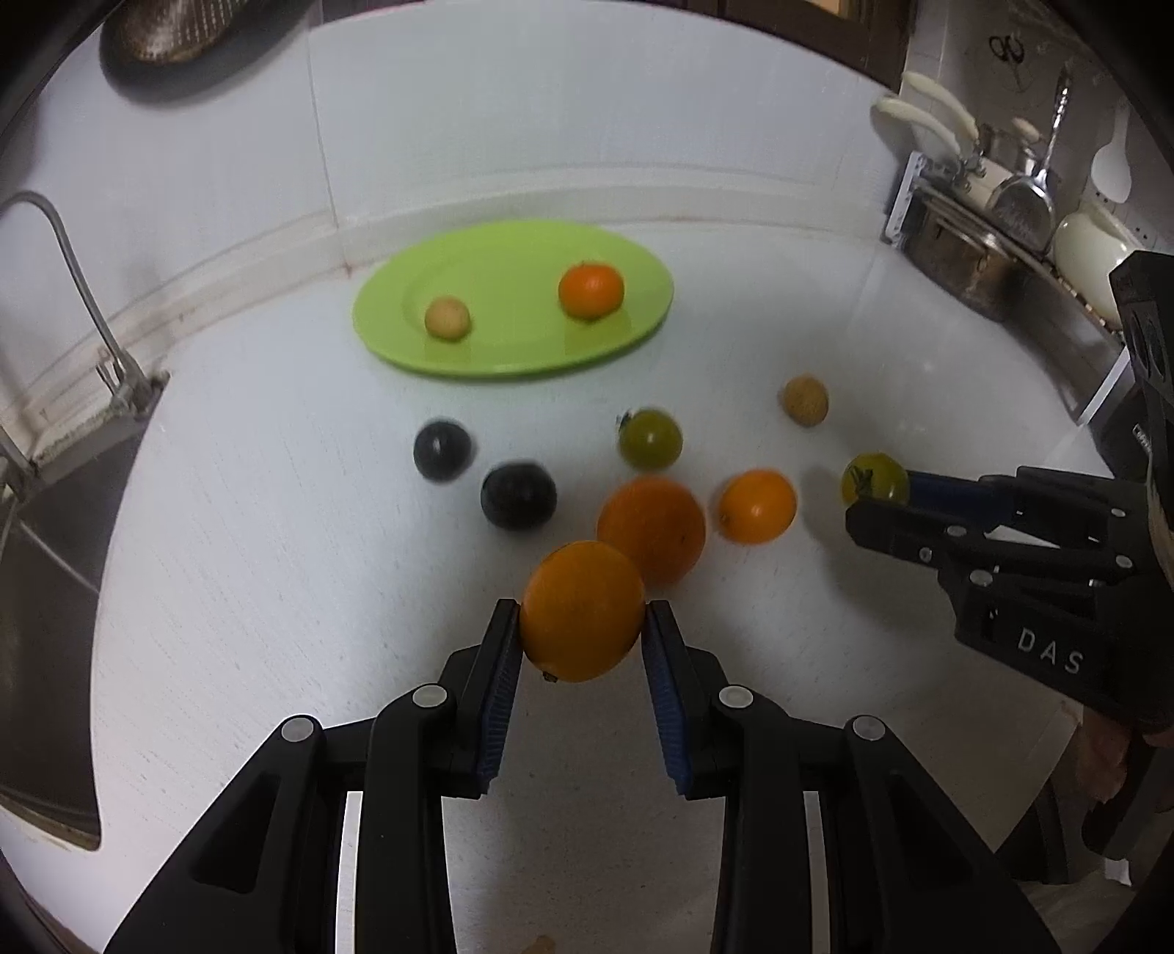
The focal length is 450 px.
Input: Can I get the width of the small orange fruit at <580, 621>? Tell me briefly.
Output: My estimate is 0.029m.
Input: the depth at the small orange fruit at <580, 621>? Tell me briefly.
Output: 0.100m.
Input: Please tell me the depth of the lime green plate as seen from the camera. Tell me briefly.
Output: The camera is 0.309m from the lime green plate.
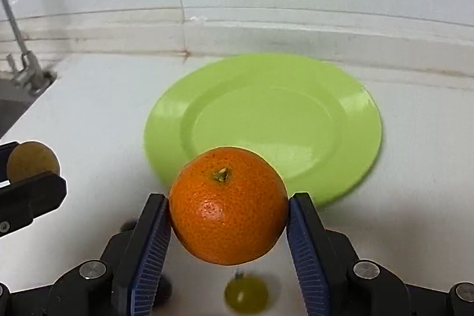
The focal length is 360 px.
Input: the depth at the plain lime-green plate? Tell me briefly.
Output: 0.345m.
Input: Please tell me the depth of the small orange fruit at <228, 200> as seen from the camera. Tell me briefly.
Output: The camera is 0.104m from the small orange fruit at <228, 200>.
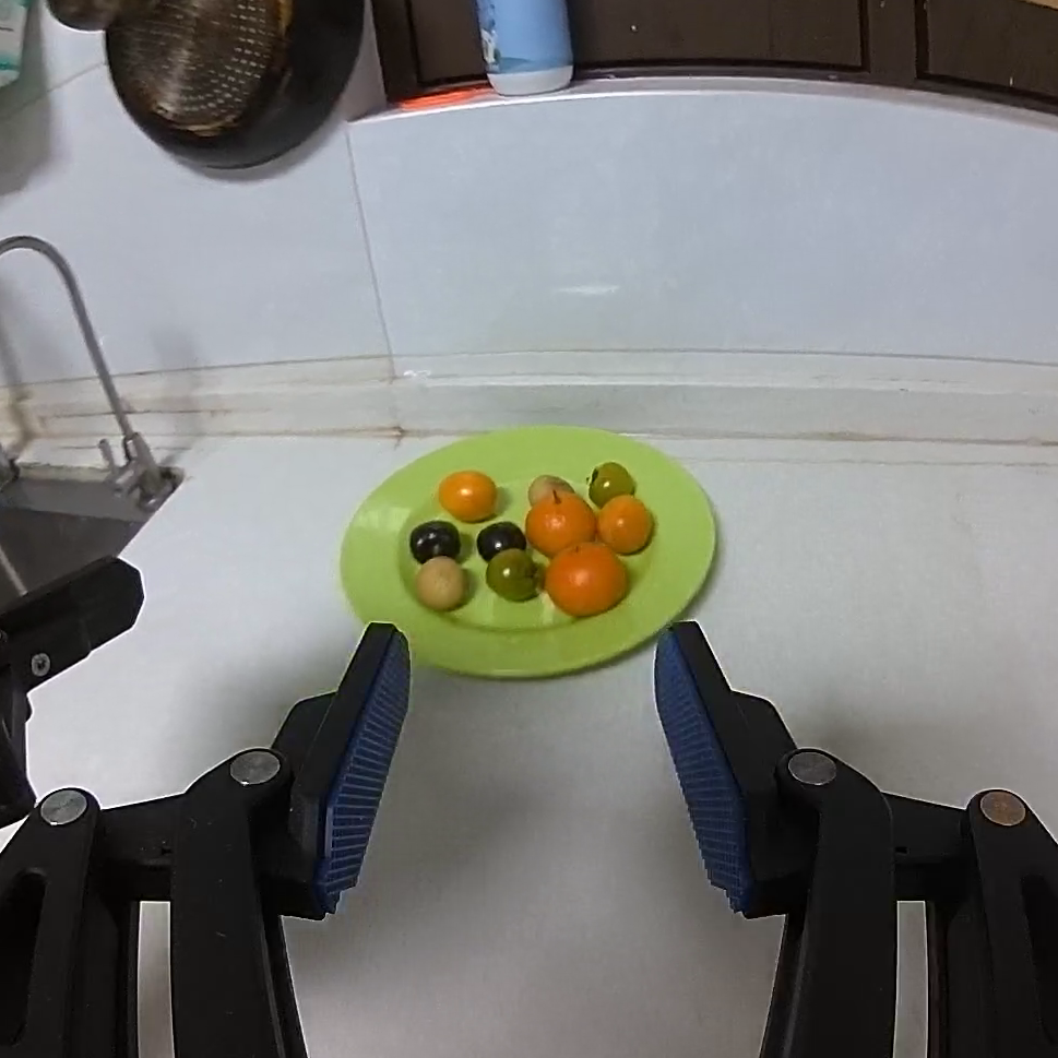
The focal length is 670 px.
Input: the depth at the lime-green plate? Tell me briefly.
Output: 0.331m.
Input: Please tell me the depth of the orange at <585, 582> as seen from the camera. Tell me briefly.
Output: The camera is 0.328m from the orange at <585, 582>.
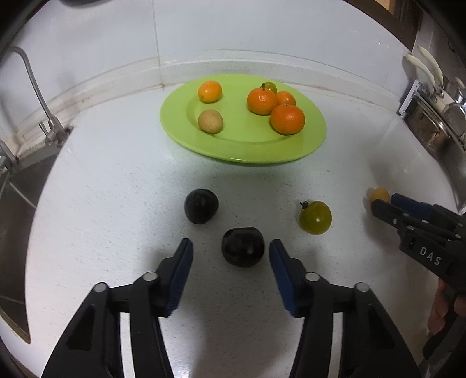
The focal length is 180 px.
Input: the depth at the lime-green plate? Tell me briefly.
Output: 0.189m.
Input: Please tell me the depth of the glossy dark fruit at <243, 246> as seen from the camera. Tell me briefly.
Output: The camera is 0.110m from the glossy dark fruit at <243, 246>.
